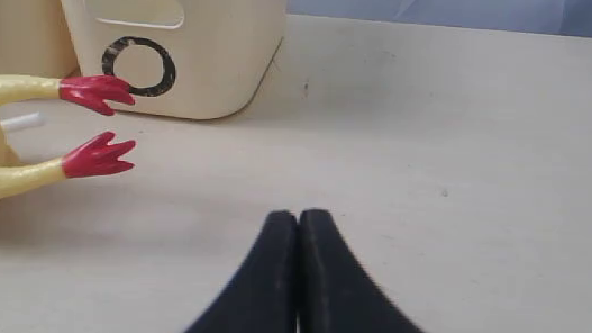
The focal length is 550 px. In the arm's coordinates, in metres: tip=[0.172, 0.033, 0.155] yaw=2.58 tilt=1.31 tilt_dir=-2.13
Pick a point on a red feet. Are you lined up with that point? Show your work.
Red feet: pixel (99, 153)
Where the gripper would land, going straight down: below the picture
Gap right in the picture: about -0.114 m
Gap up in the picture: about 0.174 m
Picture right, in the arm's axes = (cos(yaw), sin(yaw)) = (cos(2.58), sin(2.58)) = (-0.846, 0.533)
Picture up, in the arm's axes = (-sin(yaw), cos(yaw)) = (-0.533, -0.846)
Move = gap right * picture right + gap up * picture up = -0.114 * (-0.846, 0.533) + 0.174 * (-0.533, -0.846) = (0.004, -0.208) m
New position = tip + move = (0.172, 0.033) + (0.004, -0.208) = (0.176, -0.175) m
Distance to move = sqrt(0.004^2 + (-0.208)^2) = 0.208 m
Lined up (within 0.02 m)? 0.208 >= 0.02, so no
